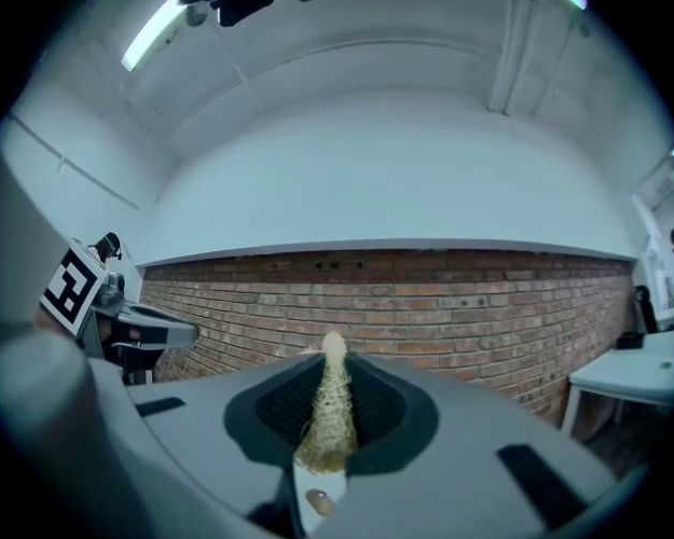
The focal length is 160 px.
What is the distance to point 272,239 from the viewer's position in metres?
0.70

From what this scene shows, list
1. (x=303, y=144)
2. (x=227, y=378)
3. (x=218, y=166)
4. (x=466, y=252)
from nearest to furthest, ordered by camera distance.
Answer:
(x=227, y=378) < (x=466, y=252) < (x=303, y=144) < (x=218, y=166)

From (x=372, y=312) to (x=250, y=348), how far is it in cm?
61.3

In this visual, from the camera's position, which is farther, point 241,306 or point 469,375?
point 241,306

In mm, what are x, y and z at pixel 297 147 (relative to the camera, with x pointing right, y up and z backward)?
(-257, 791, -898)

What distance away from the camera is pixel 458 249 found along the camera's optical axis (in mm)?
645

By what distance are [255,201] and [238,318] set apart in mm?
644

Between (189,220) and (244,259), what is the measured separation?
65.6 cm

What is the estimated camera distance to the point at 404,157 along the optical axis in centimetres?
69.5

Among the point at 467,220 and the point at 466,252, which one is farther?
the point at 466,252

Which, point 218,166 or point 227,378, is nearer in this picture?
point 227,378

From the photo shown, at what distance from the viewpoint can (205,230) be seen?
0.85 meters

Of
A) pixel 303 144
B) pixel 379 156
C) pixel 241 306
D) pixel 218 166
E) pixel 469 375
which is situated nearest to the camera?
pixel 469 375

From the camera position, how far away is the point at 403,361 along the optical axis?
56.0cm

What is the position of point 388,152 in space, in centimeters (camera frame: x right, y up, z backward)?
(26.9, 61.1, -72.6)

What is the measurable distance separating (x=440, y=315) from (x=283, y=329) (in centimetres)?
68.4

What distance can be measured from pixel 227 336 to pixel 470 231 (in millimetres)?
1251

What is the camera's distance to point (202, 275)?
0.93 meters

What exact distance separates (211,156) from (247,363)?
1.91 meters

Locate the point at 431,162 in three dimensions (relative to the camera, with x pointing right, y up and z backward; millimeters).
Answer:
(468, 533, -659)

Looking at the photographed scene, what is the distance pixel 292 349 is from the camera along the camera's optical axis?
66.3 centimetres

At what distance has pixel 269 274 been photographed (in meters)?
0.81

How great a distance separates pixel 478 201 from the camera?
1.814 ft
